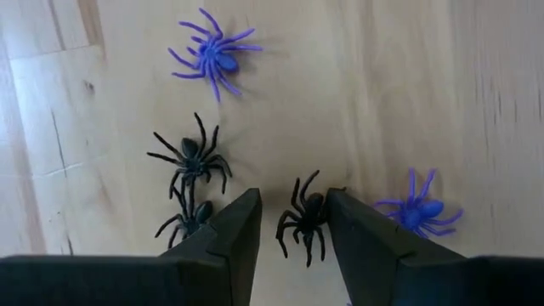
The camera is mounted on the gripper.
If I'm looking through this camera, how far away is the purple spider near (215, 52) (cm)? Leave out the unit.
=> 9.3
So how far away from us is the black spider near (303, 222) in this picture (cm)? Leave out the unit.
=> 9.7
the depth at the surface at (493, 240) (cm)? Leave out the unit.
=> 9.3
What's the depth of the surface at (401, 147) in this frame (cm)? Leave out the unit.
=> 9.3
